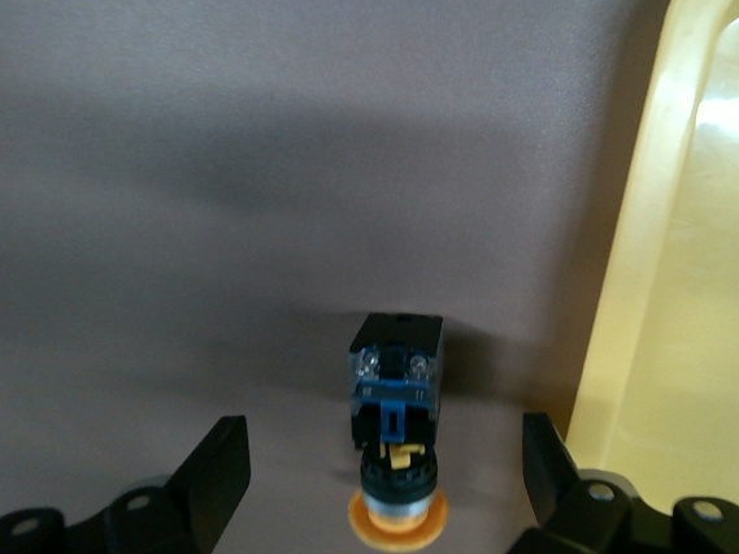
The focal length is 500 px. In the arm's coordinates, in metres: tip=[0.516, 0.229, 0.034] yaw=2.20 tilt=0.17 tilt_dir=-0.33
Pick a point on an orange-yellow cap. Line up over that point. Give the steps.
Orange-yellow cap: pixel (399, 535)
Going straight down, the gripper lands at: (387, 421)
Offset right in the picture ≈ 0.001 m
Offset up in the picture ≈ -0.049 m
Picture right, in the arm's axes = (cos(yaw), sin(yaw)) = (cos(2.20), sin(2.20)) = (-0.589, 0.808)
Picture up, in the arm's axes = (-sin(yaw), cos(yaw)) = (-0.808, -0.589)
Move = offset right × picture right + offset up × picture up = 0.001 × (-0.589, 0.808) + (-0.049) × (-0.808, -0.589) = (0.039, 0.030) m
Target = tip + move = (0.516, 0.229) + (0.039, 0.030) = (0.555, 0.259) m
Length of the move = √(0.039² + 0.030²) = 0.049 m
Lined up before the move (within 0.02 m)? 0.049 ≥ 0.02, so no
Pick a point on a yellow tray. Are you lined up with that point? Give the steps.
Yellow tray: pixel (650, 256)
Going straight down, the gripper lands at: (387, 421)
Offset right in the picture ≈ 0.080 m
Offset up in the picture ≈ 0.057 m
Picture right, in the arm's axes = (cos(yaw), sin(yaw)) = (cos(2.20), sin(2.20)) = (-0.589, 0.808)
Picture up, in the arm's axes = (-sin(yaw), cos(yaw)) = (-0.808, -0.589)
Move = offset right × picture right + offset up × picture up = 0.080 × (-0.589, 0.808) + 0.057 × (-0.808, -0.589) = (-0.093, 0.031) m
Target = tip + move = (0.516, 0.229) + (-0.093, 0.031) = (0.423, 0.260) m
Length of the move = √((-0.093)² + 0.031²) = 0.098 m
Lined up (within 0.02 m)? 0.098 ≥ 0.02, so no
